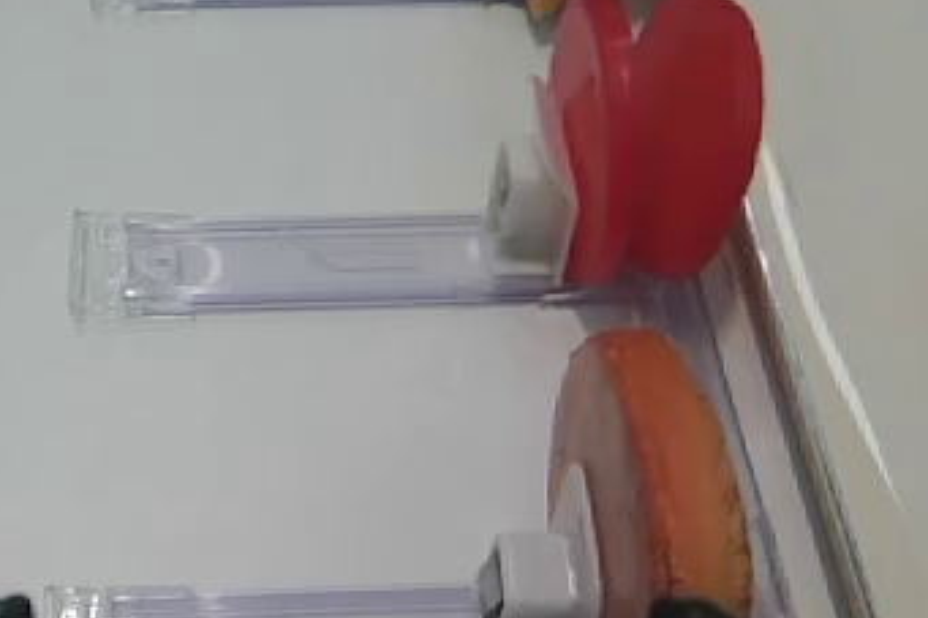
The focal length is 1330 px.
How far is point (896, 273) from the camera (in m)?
0.41
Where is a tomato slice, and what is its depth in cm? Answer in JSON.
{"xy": [698, 61], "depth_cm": 35.1}
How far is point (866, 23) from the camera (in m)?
0.48
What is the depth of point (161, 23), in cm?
47.0
